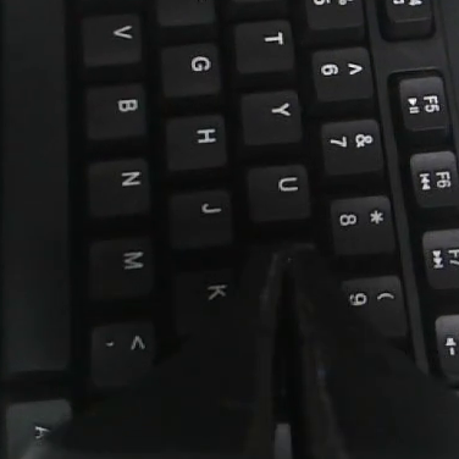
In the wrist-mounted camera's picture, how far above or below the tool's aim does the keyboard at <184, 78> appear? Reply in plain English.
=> In the wrist camera image, the vertical offset of the keyboard at <184, 78> from the gripper's pointing line is 3.9 cm up.
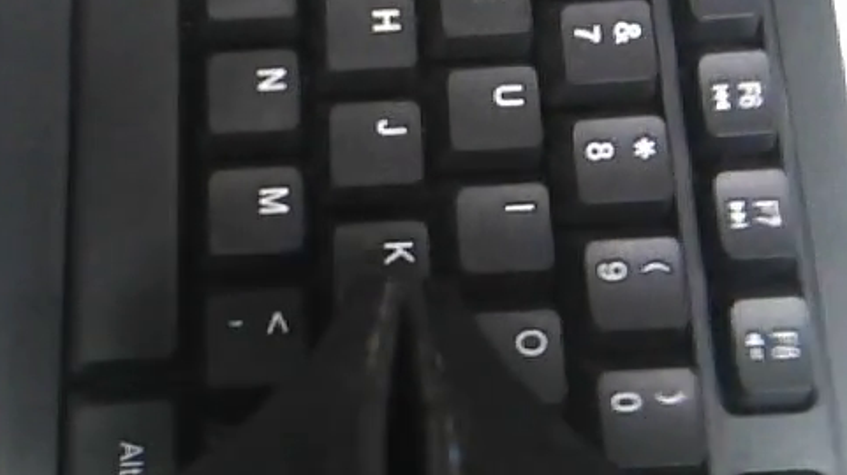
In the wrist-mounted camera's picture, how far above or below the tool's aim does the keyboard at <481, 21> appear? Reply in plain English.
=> In the wrist camera image, the vertical offset of the keyboard at <481, 21> from the gripper's pointing line is 4.3 cm up.
